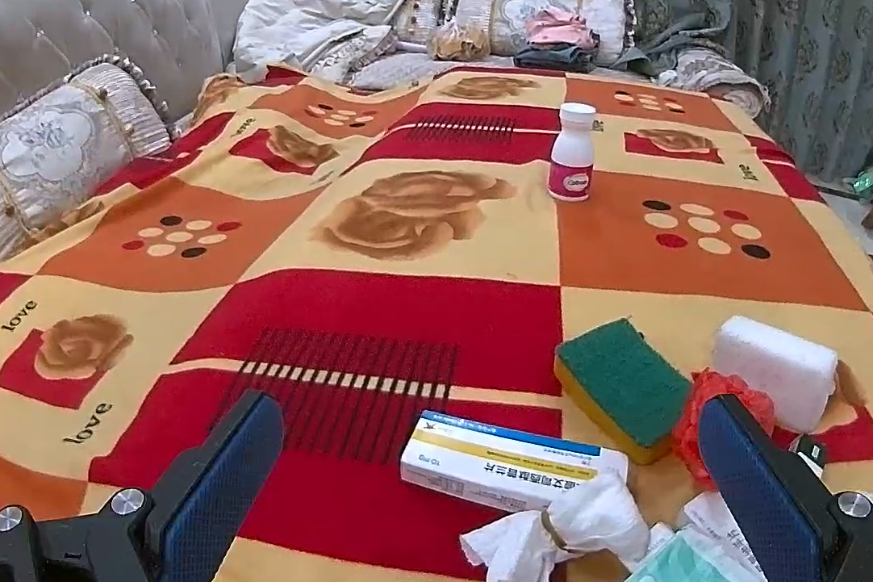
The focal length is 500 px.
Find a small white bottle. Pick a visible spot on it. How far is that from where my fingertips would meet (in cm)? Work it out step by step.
Where the fingertips would meet: at (491, 392), depth ≈ 13.1 cm
Small white bottle: at (571, 152), depth ≈ 53.6 cm
Ahead = object depth - fingertip depth = 53.6 - 13.1 = 40.5 cm
Right of the fingertips ≈ 8.8 cm
Down from the fingertips ≈ -15.7 cm
Straight-line distance = √(ahead² + right² + down²) = √(40.5² + 8.8² + (-15.7)²) = 44.3 cm
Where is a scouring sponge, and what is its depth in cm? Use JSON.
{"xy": [616, 378], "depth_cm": 31.0}
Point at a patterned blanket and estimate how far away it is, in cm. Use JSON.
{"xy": [361, 257], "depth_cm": 45.1}
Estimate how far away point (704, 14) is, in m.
1.66
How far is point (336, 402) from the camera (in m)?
0.31
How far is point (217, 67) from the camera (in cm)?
130.0
